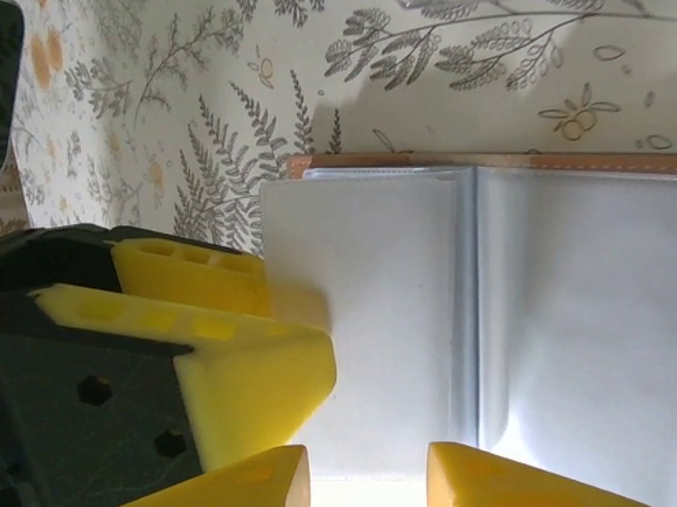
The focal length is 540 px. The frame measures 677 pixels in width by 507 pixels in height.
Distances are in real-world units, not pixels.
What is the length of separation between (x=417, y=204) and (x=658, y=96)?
0.195 ft

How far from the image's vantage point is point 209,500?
7.1cm

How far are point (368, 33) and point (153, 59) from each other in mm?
156

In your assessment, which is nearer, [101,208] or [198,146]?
[198,146]

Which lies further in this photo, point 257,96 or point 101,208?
point 101,208

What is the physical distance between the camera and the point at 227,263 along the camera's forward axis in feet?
0.53

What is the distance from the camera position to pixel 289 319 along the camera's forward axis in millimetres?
149

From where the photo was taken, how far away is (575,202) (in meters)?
0.12

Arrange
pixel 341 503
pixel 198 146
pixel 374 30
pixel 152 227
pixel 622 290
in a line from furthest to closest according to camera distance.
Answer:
pixel 152 227 → pixel 198 146 → pixel 341 503 → pixel 374 30 → pixel 622 290

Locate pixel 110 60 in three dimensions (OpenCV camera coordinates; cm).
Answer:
(-13.6, -11.5, 32.5)

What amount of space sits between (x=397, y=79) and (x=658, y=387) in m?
0.11

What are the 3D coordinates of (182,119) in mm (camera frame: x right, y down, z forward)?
(-79, -68, 275)

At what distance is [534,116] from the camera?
137 millimetres

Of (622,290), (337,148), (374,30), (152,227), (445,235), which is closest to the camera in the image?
(622,290)

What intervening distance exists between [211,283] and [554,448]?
0.343ft

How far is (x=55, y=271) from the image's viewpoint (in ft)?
0.50

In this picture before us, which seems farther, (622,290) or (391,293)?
(391,293)

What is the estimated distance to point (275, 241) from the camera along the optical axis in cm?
14.2

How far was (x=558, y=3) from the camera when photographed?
0.413 feet

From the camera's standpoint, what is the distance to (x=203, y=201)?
0.912 feet

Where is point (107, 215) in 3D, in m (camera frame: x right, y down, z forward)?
(-0.164, -0.027, 0.387)

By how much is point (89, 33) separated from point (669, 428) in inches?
14.34

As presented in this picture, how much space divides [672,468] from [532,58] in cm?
10.5
